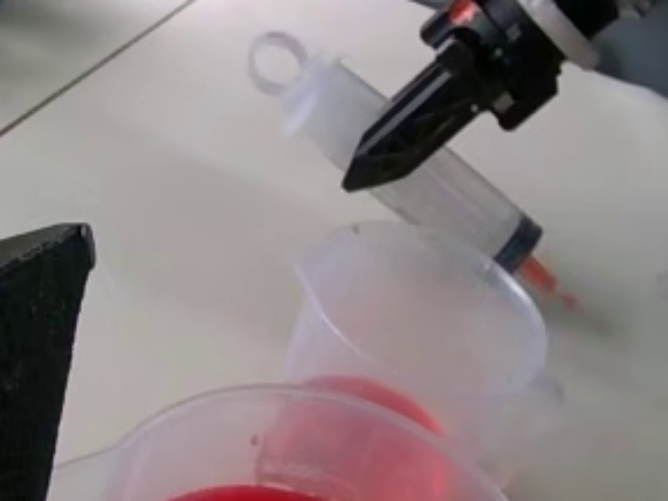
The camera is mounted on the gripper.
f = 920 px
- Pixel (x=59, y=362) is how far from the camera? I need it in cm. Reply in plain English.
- Relative to the camera, pixel (x=59, y=362) sits at a depth of 9.0 cm.
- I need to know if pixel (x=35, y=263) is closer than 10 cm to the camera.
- Yes
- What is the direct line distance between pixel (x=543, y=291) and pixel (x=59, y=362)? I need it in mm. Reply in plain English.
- The distance of pixel (x=543, y=291) from pixel (x=59, y=362) is about 383 mm.
